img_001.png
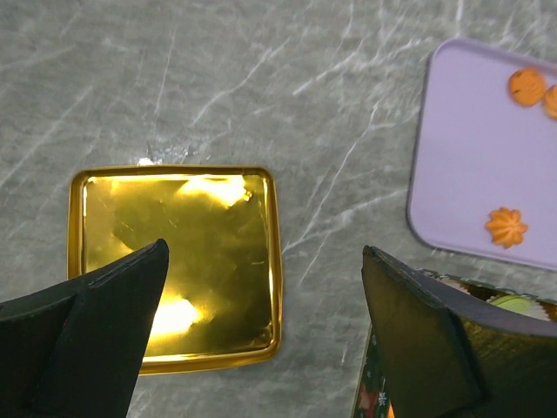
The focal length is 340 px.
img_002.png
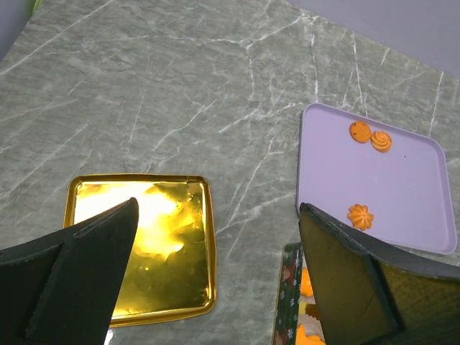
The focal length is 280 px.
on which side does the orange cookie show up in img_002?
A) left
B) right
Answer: B
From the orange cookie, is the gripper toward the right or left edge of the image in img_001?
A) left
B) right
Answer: A
